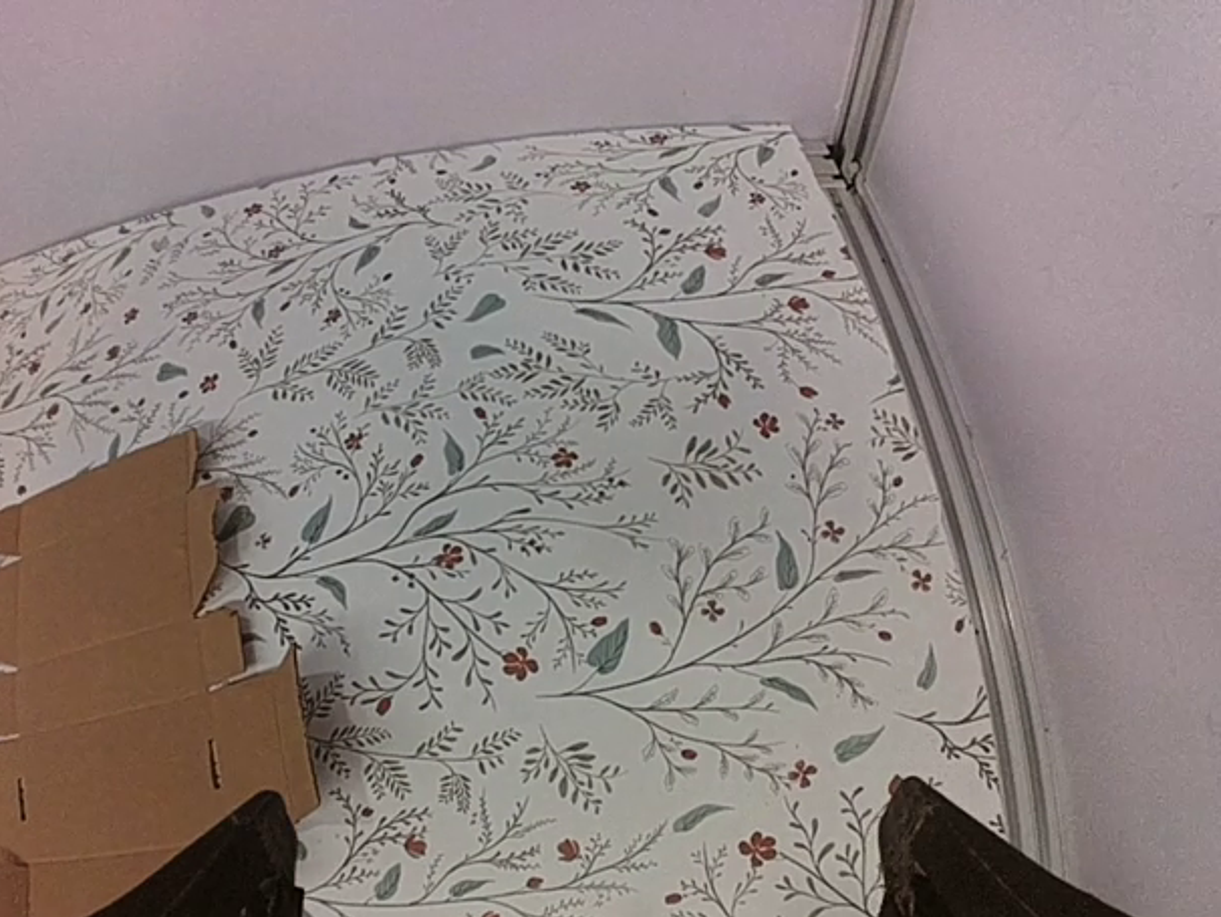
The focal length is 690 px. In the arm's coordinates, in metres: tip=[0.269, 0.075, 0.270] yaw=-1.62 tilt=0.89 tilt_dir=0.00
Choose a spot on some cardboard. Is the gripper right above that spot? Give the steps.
Cardboard: at (129, 744)
Where the gripper would land: (617, 807)
Offset right in the picture ≈ -0.301 m
Offset up in the picture ≈ 0.016 m
Picture right, in the arm's axes = (cos(yaw), sin(yaw)) = (cos(-1.62), sin(-1.62)) = (-0.049, -0.999)
Picture up, in the arm's axes = (-sin(yaw), cos(yaw)) = (0.999, -0.049)
Move = offset right · picture right + offset up · picture up = -0.301 · (-0.049, -0.999) + 0.016 · (0.999, -0.049) = (0.031, 0.300) m
Target = tip + move = (0.269, 0.075) + (0.031, 0.300) = (0.300, 0.375) m
Distance to move = √(0.031² + 0.300²) = 0.302 m
Lined up (within 0.02 m)? 0.302 ≥ 0.02, so no
